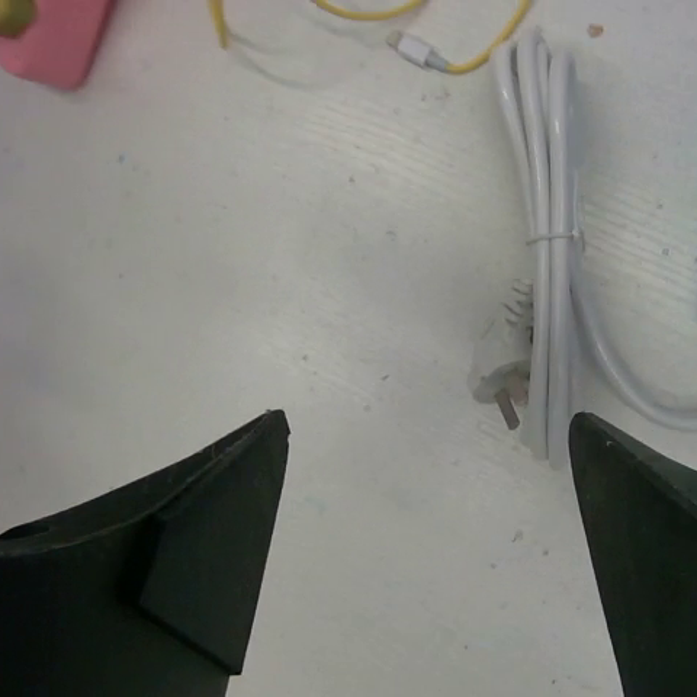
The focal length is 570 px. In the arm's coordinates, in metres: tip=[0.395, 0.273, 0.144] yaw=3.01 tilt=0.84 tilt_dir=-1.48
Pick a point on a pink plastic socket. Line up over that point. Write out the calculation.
Pink plastic socket: pixel (54, 51)
Spot straight below the gripper: (485, 385)
Error right in the picture ~ -0.216 m
Error up in the picture ~ 0.161 m
Picture right, in the arm's axes = (cos(yaw), sin(yaw)) = (cos(3.01), sin(3.01)) = (-0.991, 0.131)
Picture up, in the arm's axes = (-sin(yaw), cos(yaw)) = (-0.131, -0.991)
Move = error right * picture right + error up * picture up = -0.216 * (-0.991, 0.131) + 0.161 * (-0.131, -0.991) = (0.193, -0.188) m
Target = tip + move = (0.395, 0.273) + (0.193, -0.188) = (0.588, 0.085) m
Distance to move = sqrt(0.193**2 + (-0.188)**2) = 0.269 m
Lined up to begin with (within 0.02 m)? 0.269 >= 0.02, so no
